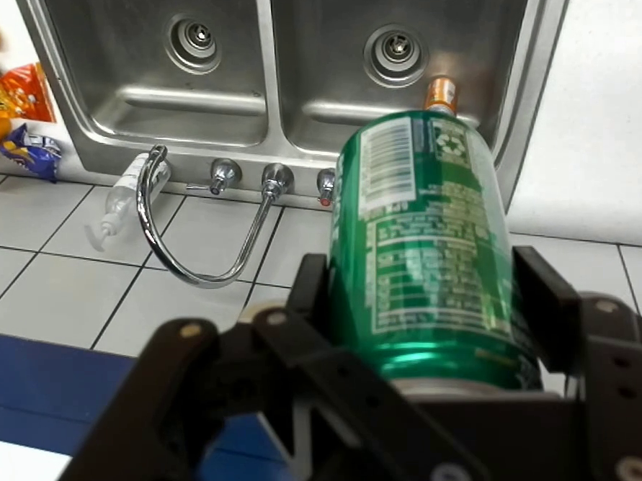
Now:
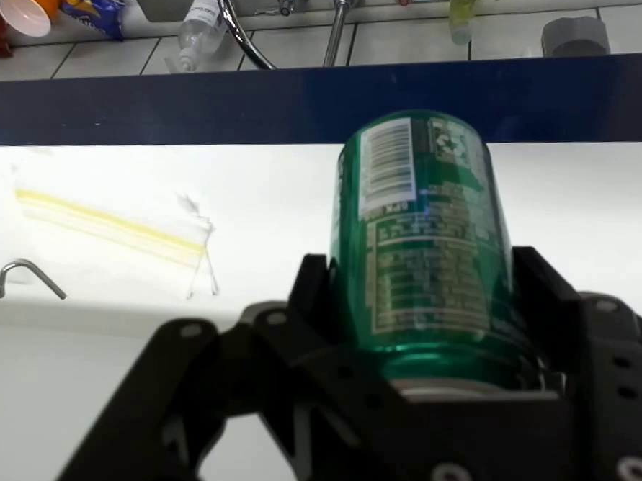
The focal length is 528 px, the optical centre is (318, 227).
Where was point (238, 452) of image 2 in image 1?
out of view
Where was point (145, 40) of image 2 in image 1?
[78, 186]
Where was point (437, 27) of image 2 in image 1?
hidden
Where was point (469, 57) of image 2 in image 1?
hidden
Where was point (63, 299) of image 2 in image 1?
out of view
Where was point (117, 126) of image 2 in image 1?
out of view
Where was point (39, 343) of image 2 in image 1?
out of view
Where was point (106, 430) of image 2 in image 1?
on the gripper
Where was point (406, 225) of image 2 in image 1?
moved
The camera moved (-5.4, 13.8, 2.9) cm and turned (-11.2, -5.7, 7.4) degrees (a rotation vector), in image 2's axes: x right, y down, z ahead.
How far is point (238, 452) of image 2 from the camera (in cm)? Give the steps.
In image 1: out of view, so can't triangulate
Depth ≈ 56.0 cm
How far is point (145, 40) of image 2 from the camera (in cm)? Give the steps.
In image 1: (78, 186)
Lens distortion: small
With the camera's turn undone = (78, 186) rotated by (11.2, 5.7, -7.4) degrees = (123, 111)
Shift in y = 111 − 40 = 71 px
Pixels from centre = 111 − 227 = -116 px
Depth = (focal length × move down − pixels from centre × move ahead) / shift = (528 × 13.8 − (-116) × 2.9) / 71 = (7286.4 − (-336.4)) / 71 = 7622.8 / 71 = 107.4 cm
